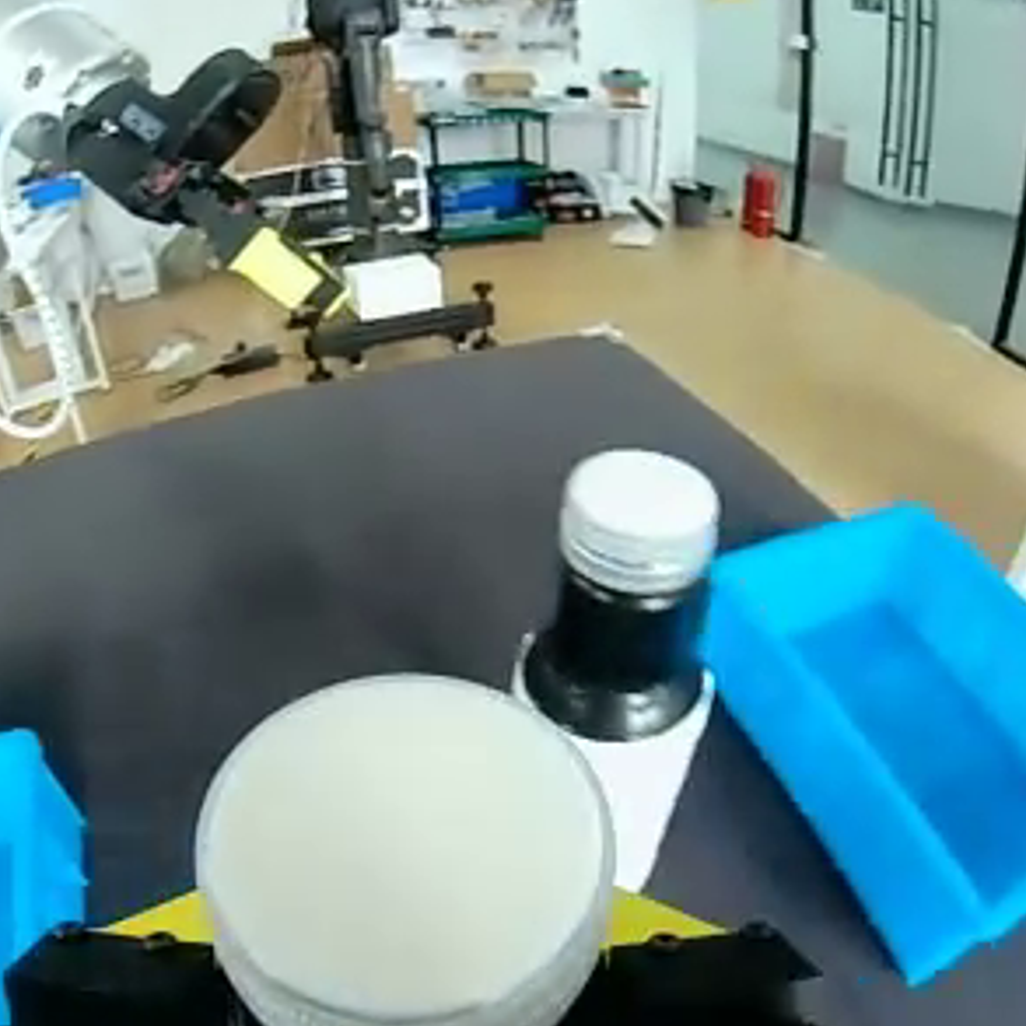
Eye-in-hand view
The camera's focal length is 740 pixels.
Prompt: Planning a pinch grasp on the cap at (639, 530): how wide is it?
Options: 2.1 cm | 7.6 cm | 4.0 cm | 14.4 cm
Response: 4.0 cm

